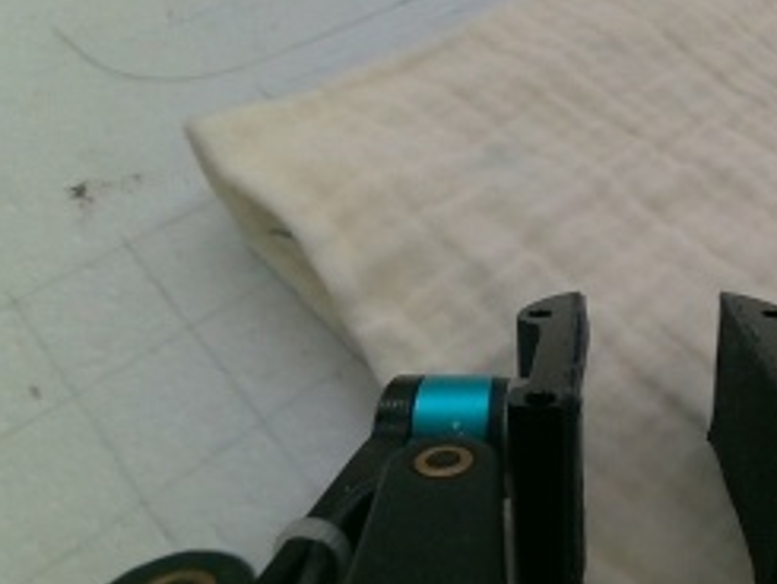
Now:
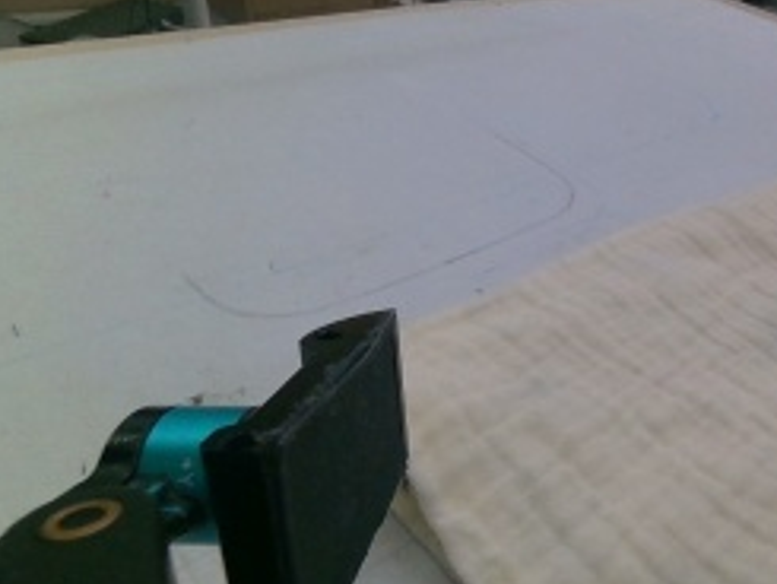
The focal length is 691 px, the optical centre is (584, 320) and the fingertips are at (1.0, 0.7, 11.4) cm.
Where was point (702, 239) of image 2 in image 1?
out of view
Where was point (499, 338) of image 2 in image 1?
[448, 94]
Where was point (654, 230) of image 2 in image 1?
out of view
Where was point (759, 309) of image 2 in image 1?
out of view
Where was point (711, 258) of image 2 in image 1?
out of view
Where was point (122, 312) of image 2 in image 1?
out of view
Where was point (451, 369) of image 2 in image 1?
[381, 136]
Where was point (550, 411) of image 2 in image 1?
[514, 185]
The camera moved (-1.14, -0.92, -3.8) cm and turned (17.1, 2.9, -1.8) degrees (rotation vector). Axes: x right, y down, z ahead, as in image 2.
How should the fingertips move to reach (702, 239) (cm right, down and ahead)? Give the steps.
In image 1: out of view, so can't triangulate
Estimated depth: about 24.5 cm
Right of the camera = (x - centre x) * depth / focal length = (702 - 584) * 24.5 / 691 = 4.2 cm
Down from the camera = (y - centre y) * depth / focal length = (239 - 320) * 24.5 / 691 = -2.9 cm
Offset = (right, down, depth) - fingertips = (4.2, -2.9, 24.5) - (1.0, 0.7, 11.4) = (3.2, -3.6, 13.1) cm
Would closing now pinch that exact spot? no
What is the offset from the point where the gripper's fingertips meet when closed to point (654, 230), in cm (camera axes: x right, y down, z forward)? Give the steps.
In image 1: out of view, so can't triangulate
Estimated depth: about 24.5 cm
Right of the camera = (x - centre x) * depth / focal length = (654 - 584) * 24.5 / 691 = 2.5 cm
Down from the camera = (y - centre y) * depth / focal length = (230 - 320) * 24.5 / 691 = -3.2 cm
Offset = (right, down, depth) - fingertips = (2.5, -3.2, 24.5) - (1.0, 0.7, 11.4) = (1.5, -3.9, 13.1) cm
Would closing now pinch that exact spot? no
